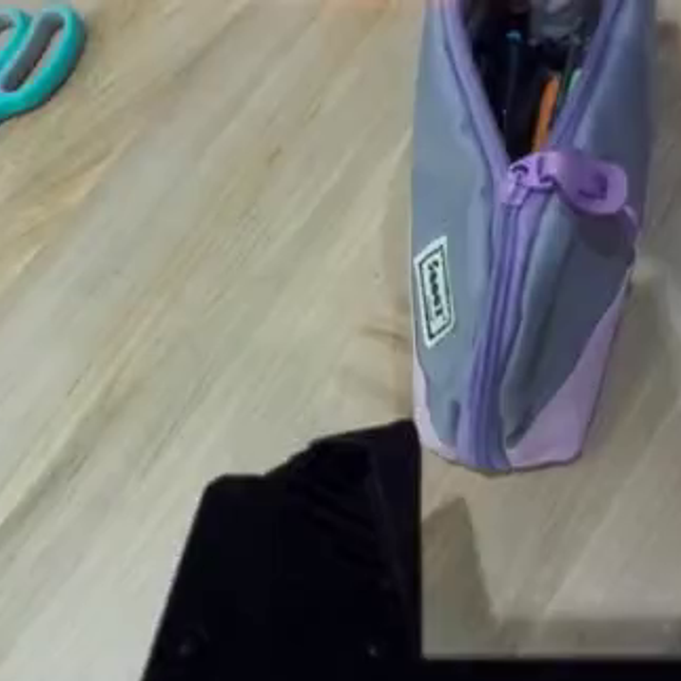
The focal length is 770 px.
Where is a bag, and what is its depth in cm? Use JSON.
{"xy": [517, 317], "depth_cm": 25.6}
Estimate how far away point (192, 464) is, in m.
0.352
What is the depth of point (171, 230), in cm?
39.9
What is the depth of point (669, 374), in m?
0.323
